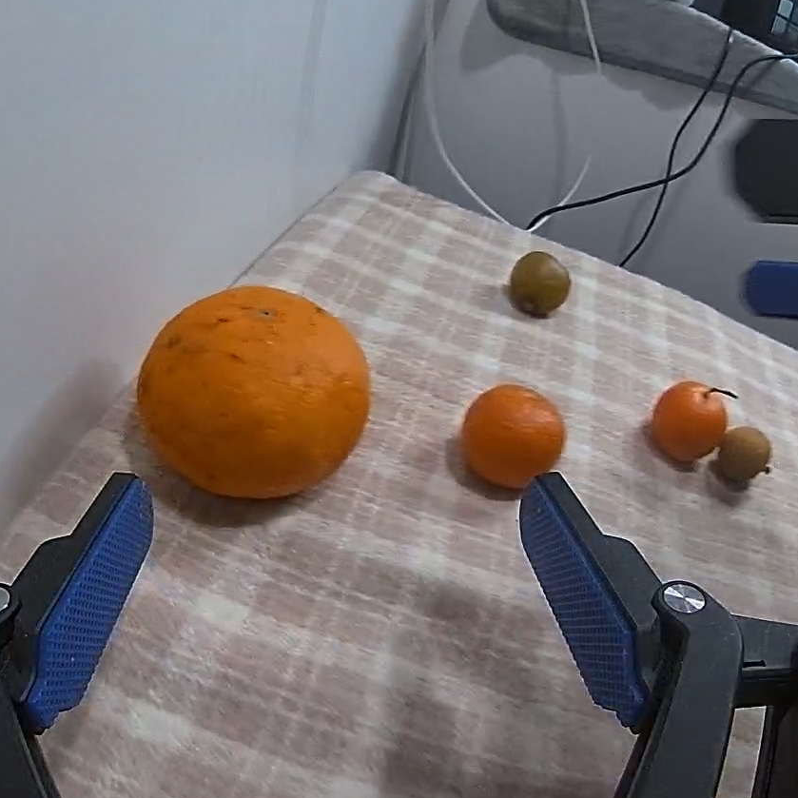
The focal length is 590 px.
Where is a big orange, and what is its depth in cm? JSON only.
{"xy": [256, 404], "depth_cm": 15.3}
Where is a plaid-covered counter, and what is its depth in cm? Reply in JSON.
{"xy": [311, 721], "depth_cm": 12.4}
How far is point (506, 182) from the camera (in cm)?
51.6
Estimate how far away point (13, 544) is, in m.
0.149
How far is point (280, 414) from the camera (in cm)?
15.4
